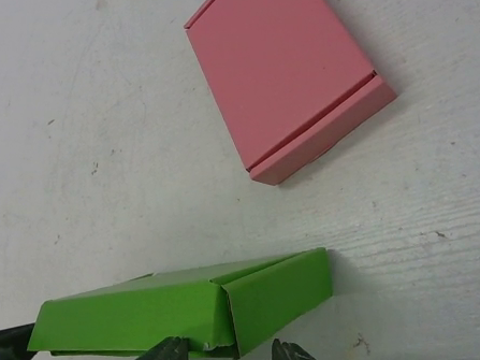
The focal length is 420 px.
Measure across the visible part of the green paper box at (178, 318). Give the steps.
Physical size: about 14.9 cm
Edge pixels: (30, 341), (329, 295)
Apparent size = sqrt((329 - 30)^2 + (341 - 295)^2) = 303 px
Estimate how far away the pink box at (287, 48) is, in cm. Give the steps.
Physical size: about 7.7 cm
Edge pixels: (216, 102), (334, 14)
Apparent size = sqrt((334 - 216)^2 + (102 - 14)^2) = 147 px
Distance from the camera = focal length * physical size / apparent size = 420 * 7.7 / 147 = 22.0 cm
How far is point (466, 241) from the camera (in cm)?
16.9
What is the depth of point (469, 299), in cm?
16.5
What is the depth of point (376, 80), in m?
0.18
